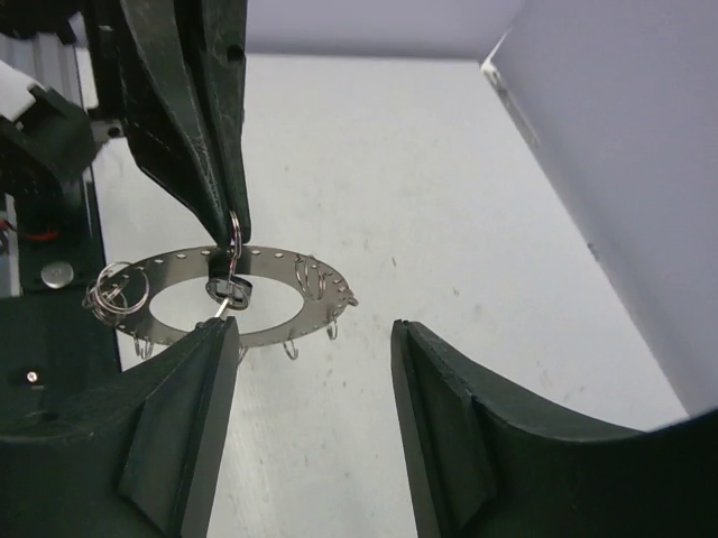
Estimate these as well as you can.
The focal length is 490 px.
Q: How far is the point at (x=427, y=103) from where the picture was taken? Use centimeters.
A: approximately 84.4 cm
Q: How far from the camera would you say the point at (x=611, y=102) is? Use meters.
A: approximately 0.788 m
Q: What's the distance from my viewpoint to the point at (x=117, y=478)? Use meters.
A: approximately 0.061 m
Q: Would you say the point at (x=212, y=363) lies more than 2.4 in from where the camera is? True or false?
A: true
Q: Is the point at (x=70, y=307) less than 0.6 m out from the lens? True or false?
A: true
